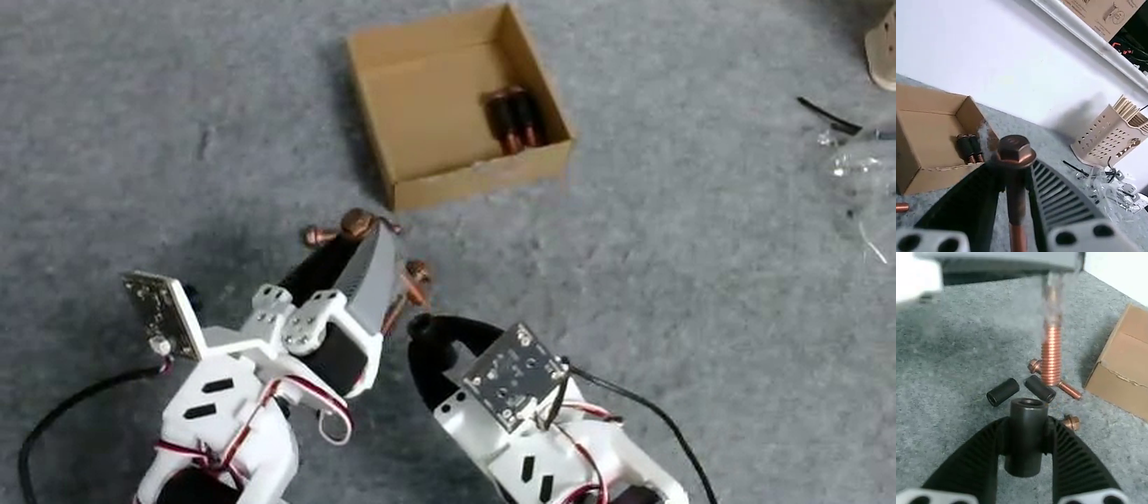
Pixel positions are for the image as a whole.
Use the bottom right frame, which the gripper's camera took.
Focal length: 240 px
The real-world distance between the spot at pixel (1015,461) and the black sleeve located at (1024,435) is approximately 1.4 centimeters.
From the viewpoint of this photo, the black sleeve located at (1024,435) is 11.5 centimeters away.
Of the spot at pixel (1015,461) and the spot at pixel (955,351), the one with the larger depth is the spot at pixel (955,351).
